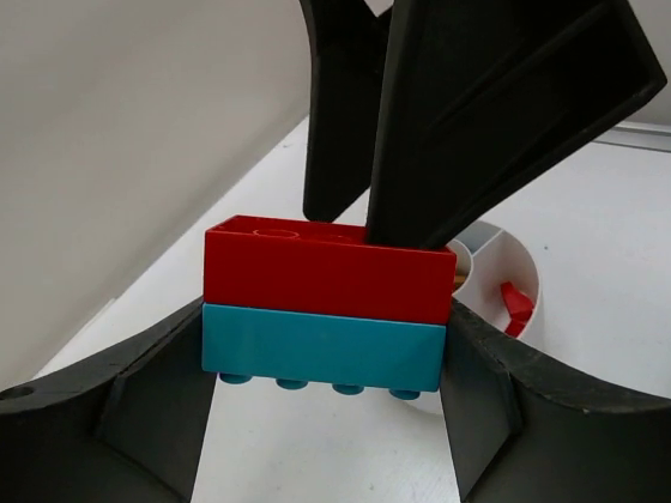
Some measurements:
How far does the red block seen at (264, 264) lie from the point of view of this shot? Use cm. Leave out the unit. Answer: 11.8
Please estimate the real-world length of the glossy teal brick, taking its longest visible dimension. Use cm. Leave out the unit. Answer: 6.2
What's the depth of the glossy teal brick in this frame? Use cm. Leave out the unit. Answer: 12.1
